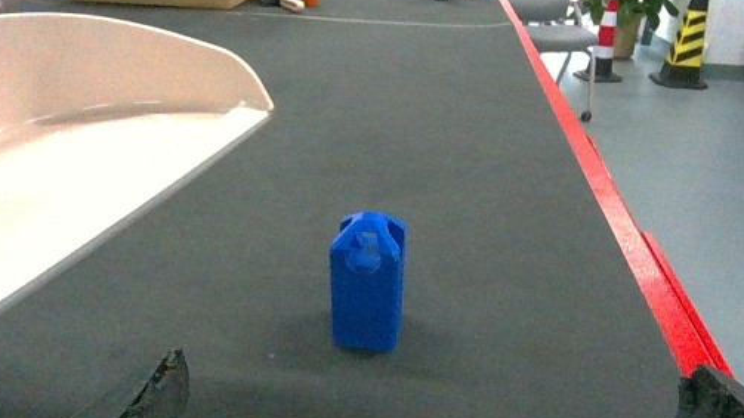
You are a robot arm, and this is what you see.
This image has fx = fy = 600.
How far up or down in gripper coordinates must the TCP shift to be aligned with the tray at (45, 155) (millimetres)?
Move 65 millimeters down.
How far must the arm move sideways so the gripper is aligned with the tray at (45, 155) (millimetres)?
Should be 202 millimeters left.
